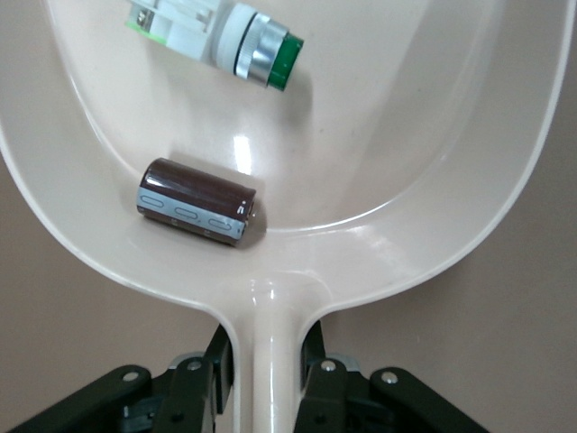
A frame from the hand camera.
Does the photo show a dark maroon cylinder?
Yes.
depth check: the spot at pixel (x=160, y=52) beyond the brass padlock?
I don't see the brass padlock anywhere in the frame.
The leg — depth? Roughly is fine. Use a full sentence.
I can't see the leg here.
